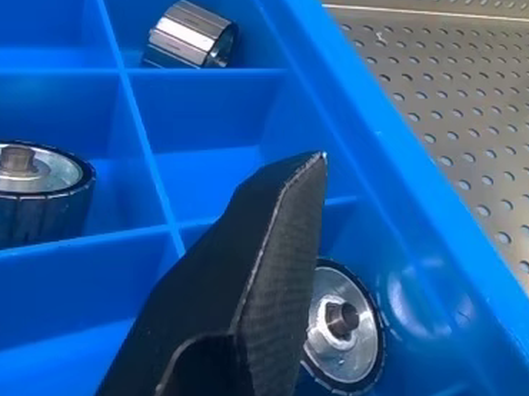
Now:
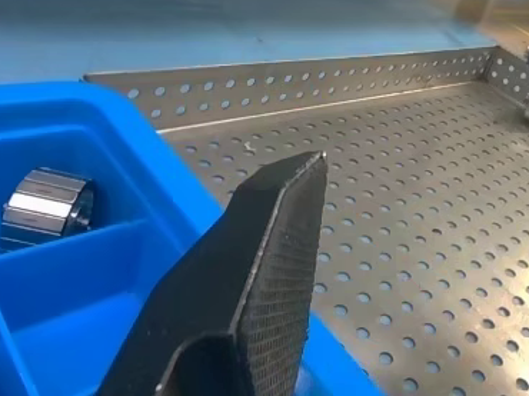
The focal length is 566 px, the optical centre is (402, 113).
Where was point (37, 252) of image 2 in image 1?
[180, 75]
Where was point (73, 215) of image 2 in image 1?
[212, 54]
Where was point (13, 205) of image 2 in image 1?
[161, 28]
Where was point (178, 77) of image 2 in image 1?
out of view
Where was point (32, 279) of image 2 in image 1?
[171, 102]
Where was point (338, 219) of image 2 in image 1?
[463, 126]
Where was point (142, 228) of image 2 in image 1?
[280, 77]
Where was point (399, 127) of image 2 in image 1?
out of view
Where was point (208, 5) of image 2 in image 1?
out of view
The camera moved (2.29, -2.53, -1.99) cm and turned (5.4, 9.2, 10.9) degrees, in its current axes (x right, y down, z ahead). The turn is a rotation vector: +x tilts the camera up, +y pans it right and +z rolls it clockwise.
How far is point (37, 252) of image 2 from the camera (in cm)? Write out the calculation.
In image 1: (180, 75)
Lens distortion: too large to triangulate
Depth by eye ≈ 17.8 cm
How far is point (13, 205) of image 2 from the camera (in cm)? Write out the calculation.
In image 1: (161, 28)
Lens distortion: too large to triangulate
Depth by eye ≈ 19.7 cm
